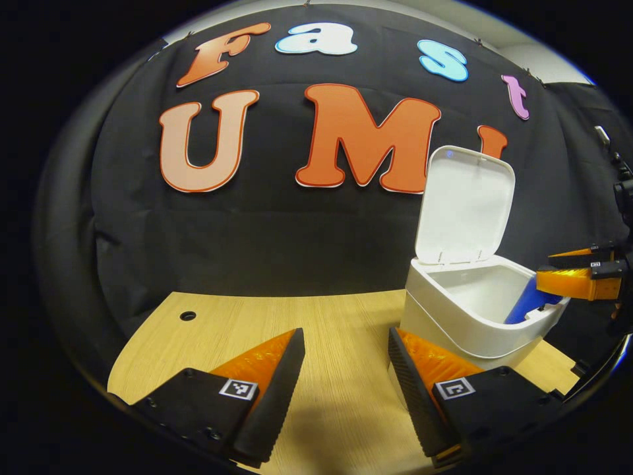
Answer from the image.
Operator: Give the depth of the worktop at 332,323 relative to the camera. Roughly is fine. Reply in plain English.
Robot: 20 in or so.
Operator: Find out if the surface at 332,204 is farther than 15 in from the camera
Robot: yes
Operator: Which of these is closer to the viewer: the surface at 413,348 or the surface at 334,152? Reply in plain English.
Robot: That's the surface at 413,348.
